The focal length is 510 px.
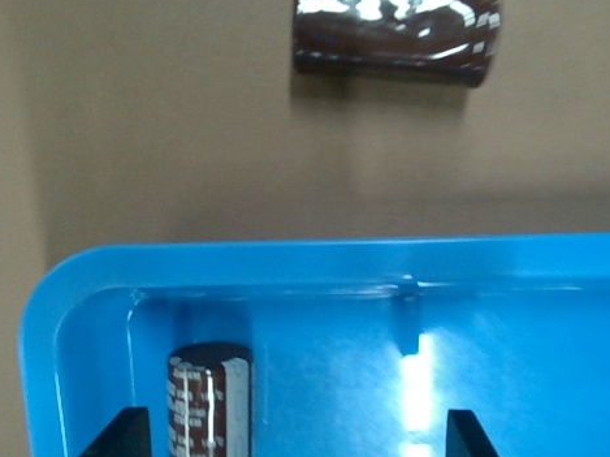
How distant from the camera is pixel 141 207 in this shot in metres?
0.191

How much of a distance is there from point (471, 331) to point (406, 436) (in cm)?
4.9

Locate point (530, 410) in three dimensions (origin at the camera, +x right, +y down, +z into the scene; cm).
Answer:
(8.6, 7.0, 18.6)

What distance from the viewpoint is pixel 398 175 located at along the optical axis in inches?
7.18

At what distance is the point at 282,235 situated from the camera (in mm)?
188

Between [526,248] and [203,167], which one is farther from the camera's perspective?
[203,167]

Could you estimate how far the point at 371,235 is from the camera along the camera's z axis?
0.608 feet

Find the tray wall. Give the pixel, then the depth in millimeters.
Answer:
(364,257), 154 millimeters

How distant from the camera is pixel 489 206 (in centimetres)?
18.1

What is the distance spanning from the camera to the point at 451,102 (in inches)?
7.03

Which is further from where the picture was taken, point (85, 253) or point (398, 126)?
point (398, 126)

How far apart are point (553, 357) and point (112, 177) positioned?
0.178 m

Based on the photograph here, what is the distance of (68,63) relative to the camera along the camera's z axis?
0.187 meters

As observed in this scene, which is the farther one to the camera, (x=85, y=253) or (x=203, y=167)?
(x=203, y=167)

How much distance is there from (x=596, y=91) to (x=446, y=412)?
0.424 ft

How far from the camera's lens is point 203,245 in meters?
0.157

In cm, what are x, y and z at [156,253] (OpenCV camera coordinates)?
(-4.6, 0.8, 15.9)

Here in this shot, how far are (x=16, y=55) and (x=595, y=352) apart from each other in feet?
0.785
